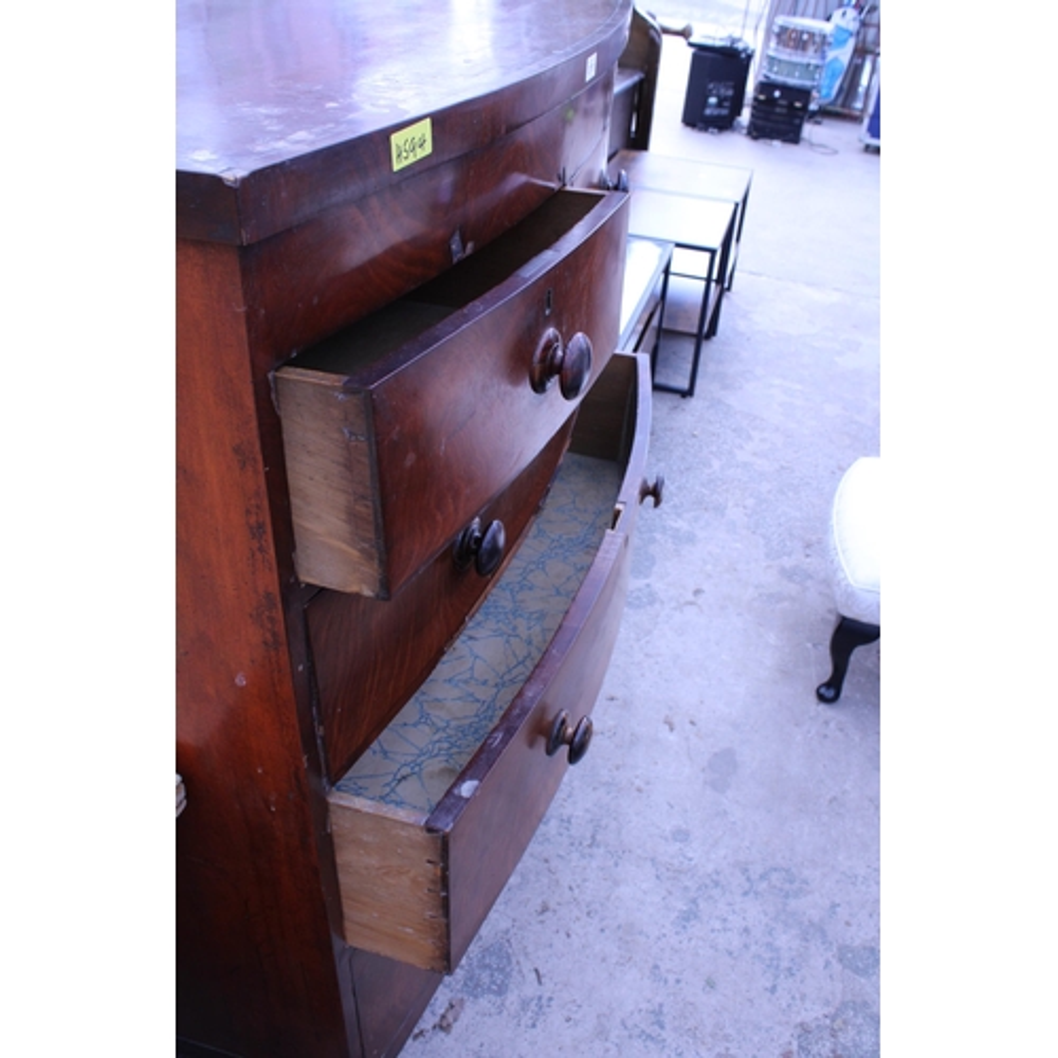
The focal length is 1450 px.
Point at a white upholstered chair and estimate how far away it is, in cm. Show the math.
Pixel: (855, 568)
Opposite edges: (834, 701), (864, 458)
Size in pixels = sqrt((864 - 834)**2 + (701 - 458)**2) = 245 px
Real size ~ 42.2 cm
Depth = focal length * real size / size in pixels = 1450 * 42.2 / 245 = 249.8 cm
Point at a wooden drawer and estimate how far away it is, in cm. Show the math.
Pixel: (496, 705)
Opposite edges: (377, 951), (648, 362)
Size in pixels = sqrt((648 - 377)**2 + (951 - 362)**2) = 648 px
Real size ~ 65.6 cm
Depth = focal length * real size / size in pixels = 1450 * 65.6 / 648 = 146.8 cm
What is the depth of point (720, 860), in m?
2.190
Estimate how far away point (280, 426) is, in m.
1.162
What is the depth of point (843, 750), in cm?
245.2
